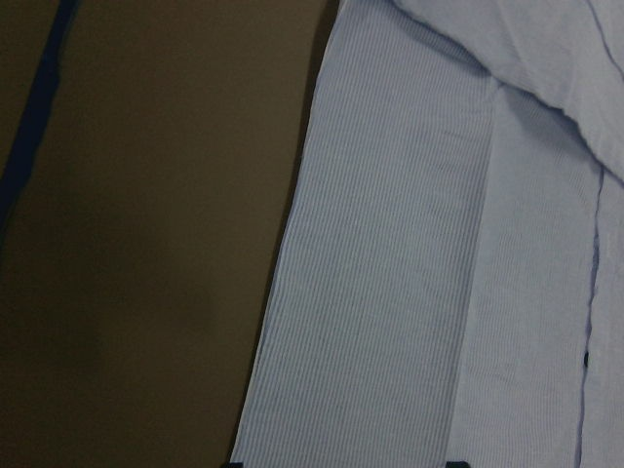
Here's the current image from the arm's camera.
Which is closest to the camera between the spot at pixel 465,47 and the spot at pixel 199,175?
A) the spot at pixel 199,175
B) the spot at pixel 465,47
A
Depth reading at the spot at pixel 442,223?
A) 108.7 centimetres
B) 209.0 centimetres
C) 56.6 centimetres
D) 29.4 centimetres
D
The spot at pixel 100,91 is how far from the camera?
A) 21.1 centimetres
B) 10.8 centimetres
A
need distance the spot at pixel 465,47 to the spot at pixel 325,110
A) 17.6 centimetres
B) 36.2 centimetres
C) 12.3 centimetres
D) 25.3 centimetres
C
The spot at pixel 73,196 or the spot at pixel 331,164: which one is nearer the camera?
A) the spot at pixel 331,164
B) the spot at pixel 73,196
B
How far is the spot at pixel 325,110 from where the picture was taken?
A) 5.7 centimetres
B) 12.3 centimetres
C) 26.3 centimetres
C
